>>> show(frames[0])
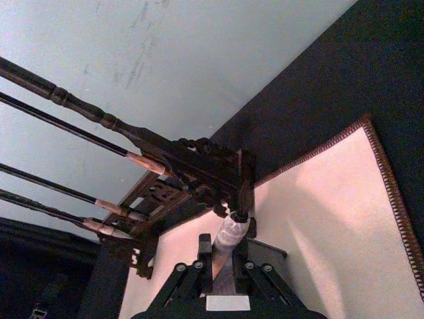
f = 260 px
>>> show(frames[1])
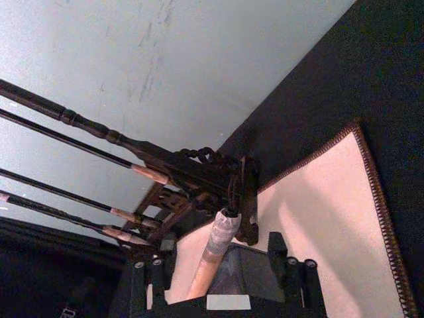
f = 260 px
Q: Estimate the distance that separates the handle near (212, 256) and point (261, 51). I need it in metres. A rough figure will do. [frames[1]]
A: It comes to 0.26 meters.
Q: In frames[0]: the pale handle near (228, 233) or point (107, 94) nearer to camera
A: The closer one is the pale handle near (228, 233).
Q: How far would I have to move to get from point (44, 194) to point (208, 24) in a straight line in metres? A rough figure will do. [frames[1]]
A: That's roughly 0.72 meters.
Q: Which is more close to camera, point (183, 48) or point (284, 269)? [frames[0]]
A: Point (284, 269).
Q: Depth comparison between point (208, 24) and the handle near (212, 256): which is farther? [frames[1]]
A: Point (208, 24).
